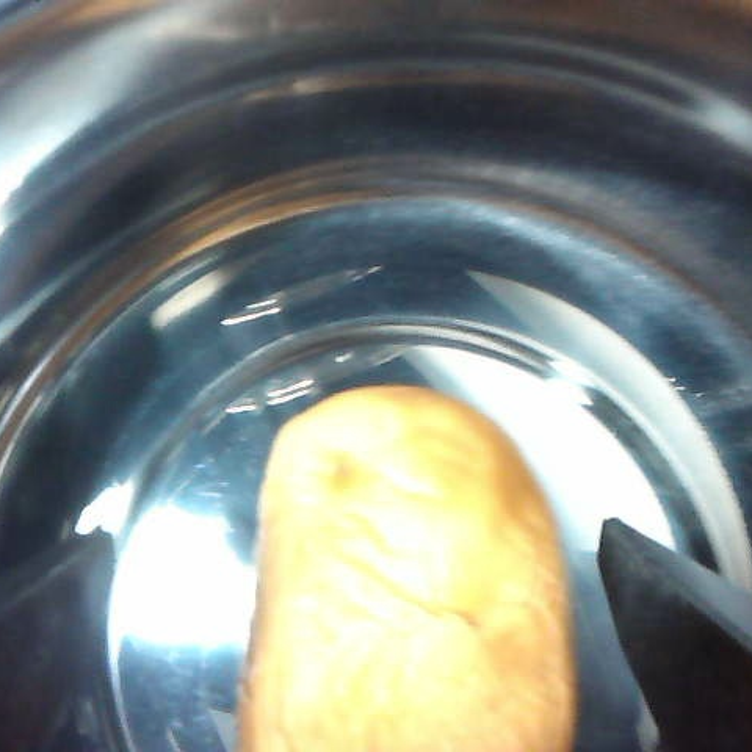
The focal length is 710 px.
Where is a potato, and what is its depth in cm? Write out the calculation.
Position in the image: (411, 622)
Endpoints: (259, 569), (563, 569)
Size in the image = 563 − 259 = 304 px
Real size ≈ 4.5 cm
Distance from the camera = focal length × real size / size in the image = 710 × 4.5 / 304 = 10.5 cm
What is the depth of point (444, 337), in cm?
16.1
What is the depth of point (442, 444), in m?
0.108
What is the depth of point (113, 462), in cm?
16.0
